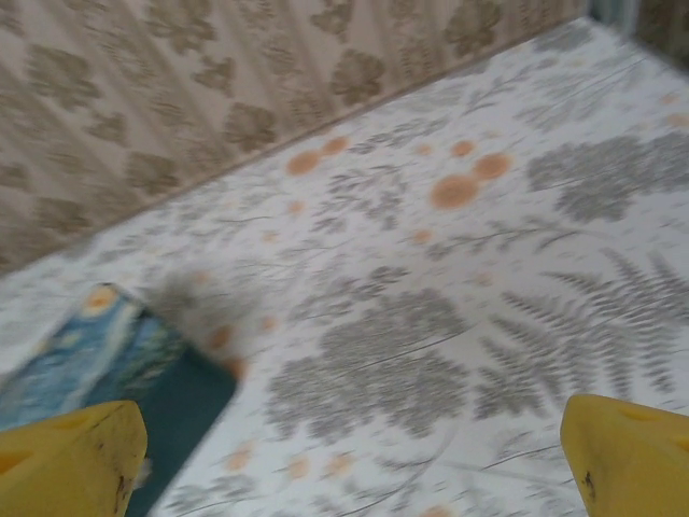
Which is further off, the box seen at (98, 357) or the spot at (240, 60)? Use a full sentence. Between the box seen at (98, 357) and the spot at (240, 60), the object deeper in the scene is the spot at (240, 60).
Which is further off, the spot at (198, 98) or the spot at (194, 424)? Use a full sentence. Between the spot at (198, 98) and the spot at (194, 424), the object deeper in the scene is the spot at (198, 98).
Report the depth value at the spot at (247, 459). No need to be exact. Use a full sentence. From the lens, the spot at (247, 459) is about 29 cm away.
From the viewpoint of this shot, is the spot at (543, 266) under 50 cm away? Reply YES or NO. YES.
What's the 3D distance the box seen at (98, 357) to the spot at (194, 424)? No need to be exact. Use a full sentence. Between the box seen at (98, 357) and the spot at (194, 424), the distance is 8 cm.
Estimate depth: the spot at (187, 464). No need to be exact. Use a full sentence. Along the camera's viewing axis, the spot at (187, 464) is 30 cm out.
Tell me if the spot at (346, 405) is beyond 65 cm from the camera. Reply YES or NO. NO.
